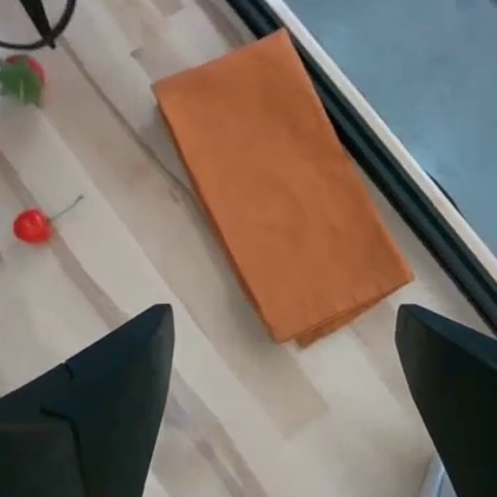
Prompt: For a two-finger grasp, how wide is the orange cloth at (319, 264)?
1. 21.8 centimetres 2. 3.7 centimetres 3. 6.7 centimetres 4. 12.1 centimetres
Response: 4.

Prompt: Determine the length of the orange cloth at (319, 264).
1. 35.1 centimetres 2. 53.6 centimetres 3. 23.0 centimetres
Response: 3.

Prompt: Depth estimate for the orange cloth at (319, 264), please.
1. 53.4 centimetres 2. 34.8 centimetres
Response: 2.

